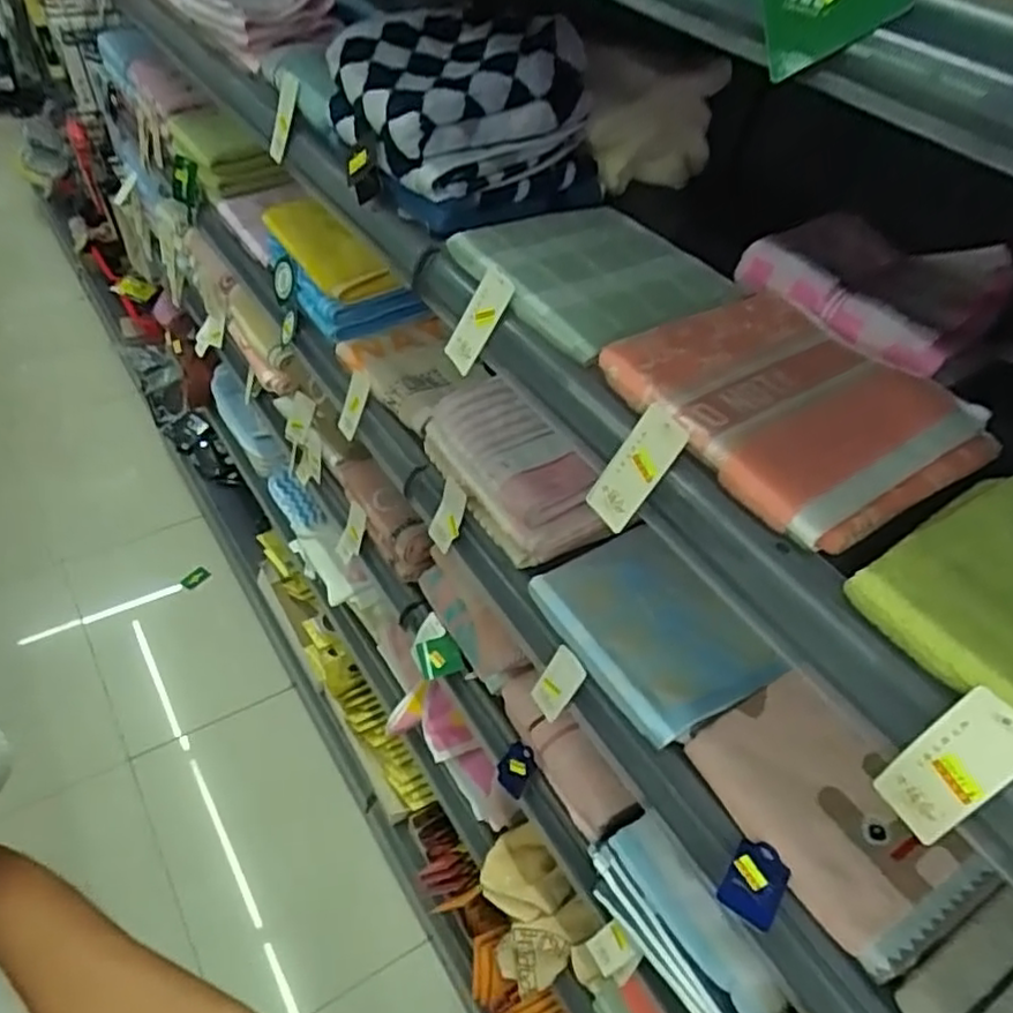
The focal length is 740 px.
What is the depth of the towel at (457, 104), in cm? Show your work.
Opposite edges: (329, 104), (588, 104)
Real size ≈ 21.6 cm
Size in the image = 588 − 329 = 259 px
Depth = focal length × real size ÷ size in the image = 740 × 21.6 ÷ 259 = 61.7 cm
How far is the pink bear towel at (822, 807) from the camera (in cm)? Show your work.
Opposite edges: (745, 700), (942, 937)
Real size ≈ 22.9 cm
Size in the image = √((942 − 745)² + (937 − 700)²) = 308 px
Depth = focal length × real size ÷ size in the image = 740 × 22.9 ÷ 308 = 55.0 cm
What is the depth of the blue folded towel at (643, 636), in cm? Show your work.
Opposite edges: (583, 554), (722, 714)
Real size ≈ 18.8 cm
Size in the image = √((722 − 583)² + (714 − 554)²) = 212 px
Depth = focal length × real size ÷ size in the image = 740 × 18.8 ÷ 212 = 65.6 cm
